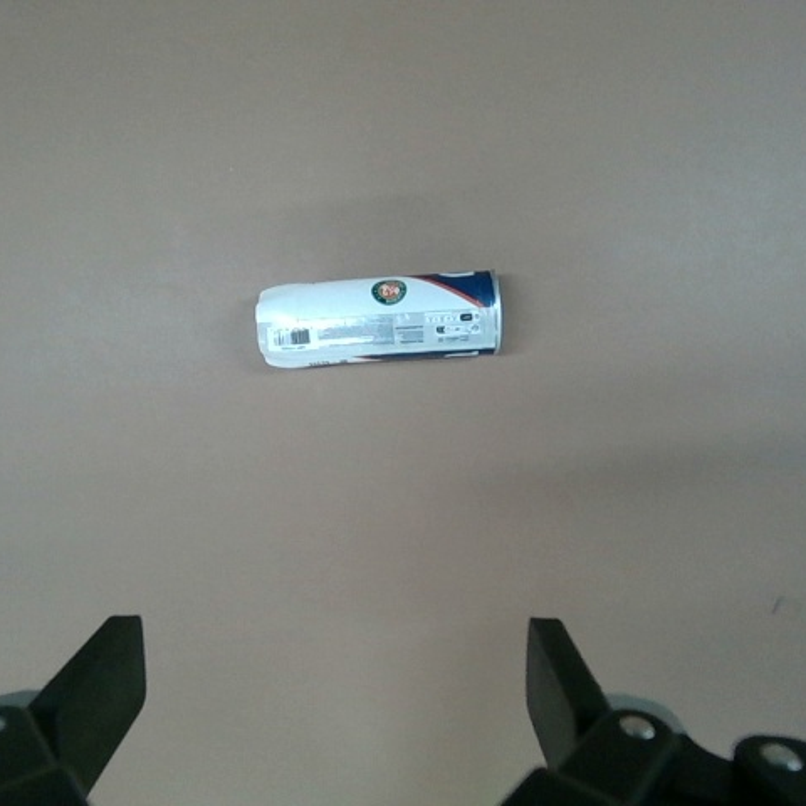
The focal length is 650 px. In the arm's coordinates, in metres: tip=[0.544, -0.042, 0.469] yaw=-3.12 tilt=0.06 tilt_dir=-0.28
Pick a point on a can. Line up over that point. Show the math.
Can: pixel (395, 318)
Spot straight below the gripper: (393, 439)
Offset right in the picture: about 0.006 m
Offset up in the picture: about 0.111 m
Picture right, in the arm's axes = (cos(yaw), sin(yaw)) = (cos(-3.12), sin(-3.12)) = (-1.000, -0.022)
Picture up, in the arm's axes = (-sin(yaw), cos(yaw)) = (0.022, -1.000)
Move = offset right * picture right + offset up * picture up = 0.006 * (-1.000, -0.022) + 0.111 * (0.022, -1.000) = (-0.004, -0.111) m
New position = tip + move = (0.544, -0.042) + (-0.004, -0.111) = (0.540, -0.153) m
Length of the move = sqrt((-0.004)^2 + (-0.111)^2) = 0.111 m
Lined up before the move (within 0.02 m)? 0.111 >= 0.02, so no
